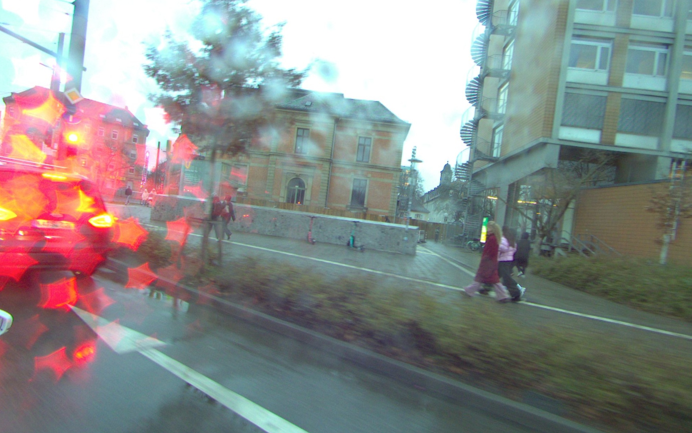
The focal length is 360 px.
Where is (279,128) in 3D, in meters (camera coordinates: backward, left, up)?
(-6.25, 1.16, 1.46)

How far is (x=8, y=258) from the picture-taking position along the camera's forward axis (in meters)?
4.74

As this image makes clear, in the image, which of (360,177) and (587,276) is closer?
(587,276)

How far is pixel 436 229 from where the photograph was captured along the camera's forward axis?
4657 cm

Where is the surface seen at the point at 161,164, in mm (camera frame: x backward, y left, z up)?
(-13496, 6922, 1872)

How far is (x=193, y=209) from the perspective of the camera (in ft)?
62.7

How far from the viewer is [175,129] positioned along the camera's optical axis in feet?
22.7

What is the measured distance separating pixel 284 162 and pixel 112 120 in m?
23.2

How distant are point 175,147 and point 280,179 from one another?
14857 millimetres

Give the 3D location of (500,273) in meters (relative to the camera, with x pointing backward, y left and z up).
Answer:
(-7.83, -3.40, -1.20)

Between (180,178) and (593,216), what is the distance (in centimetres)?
2928

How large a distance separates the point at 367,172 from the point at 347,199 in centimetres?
330

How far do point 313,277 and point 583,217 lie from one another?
24.1 m

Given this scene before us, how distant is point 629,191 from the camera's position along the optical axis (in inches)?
801

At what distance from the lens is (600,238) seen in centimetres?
2202

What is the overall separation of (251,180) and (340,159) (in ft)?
30.5

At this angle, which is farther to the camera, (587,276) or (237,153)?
(587,276)

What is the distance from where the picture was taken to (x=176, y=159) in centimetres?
2122

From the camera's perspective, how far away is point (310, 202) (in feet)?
116

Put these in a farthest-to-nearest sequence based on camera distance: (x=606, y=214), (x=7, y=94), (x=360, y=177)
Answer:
1. (x=360, y=177)
2. (x=606, y=214)
3. (x=7, y=94)

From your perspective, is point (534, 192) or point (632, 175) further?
point (632, 175)

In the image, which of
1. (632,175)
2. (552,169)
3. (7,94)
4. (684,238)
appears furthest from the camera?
(632,175)

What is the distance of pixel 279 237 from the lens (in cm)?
1800
